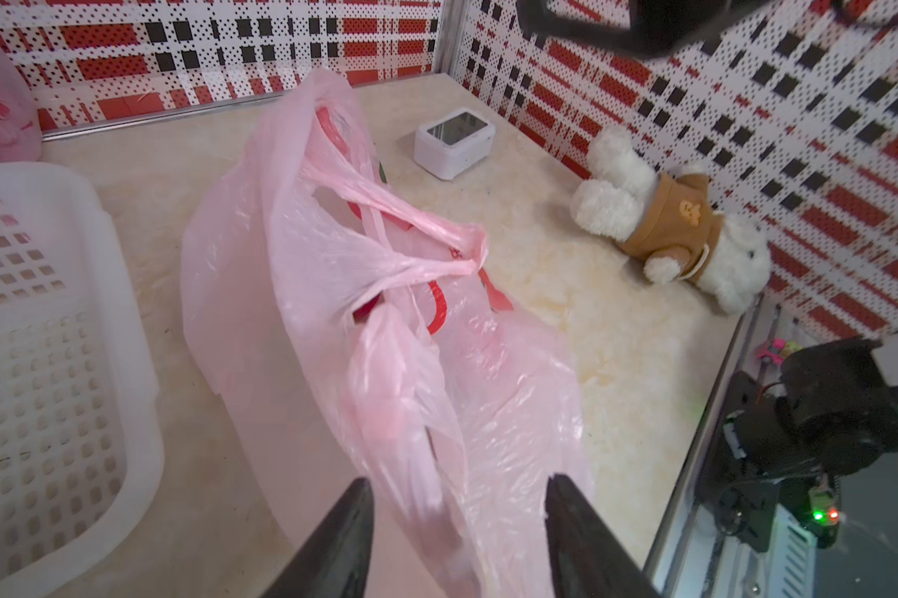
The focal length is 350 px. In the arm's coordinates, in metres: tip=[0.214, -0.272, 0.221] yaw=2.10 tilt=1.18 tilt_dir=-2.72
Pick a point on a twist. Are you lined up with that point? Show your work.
Twist: at (469, 248)
Where the gripper would land if lowered vertically: (384, 568)
Offset right in the image ≈ 0.022 m
Offset up in the image ≈ 0.147 m
Image right, in the arm's axes = (cos(yaw), sin(yaw)) = (cos(2.10), sin(2.10)) = (-0.505, 0.863)
Image up, in the arm's axes = (-sin(yaw), cos(yaw)) = (-0.863, -0.505)
Move = offset right * image right + offset up * image up = 0.022 * (-0.505, 0.863) + 0.147 * (-0.863, -0.505) = (-0.138, -0.055) m
New position = tip + move = (0.214, -0.272) + (-0.138, -0.055) = (0.076, -0.327) m
Distance to move = sqrt((-0.138)^2 + (-0.055)^2) = 0.149 m
Lined up (within 0.02 m)? 0.149 >= 0.02, so no
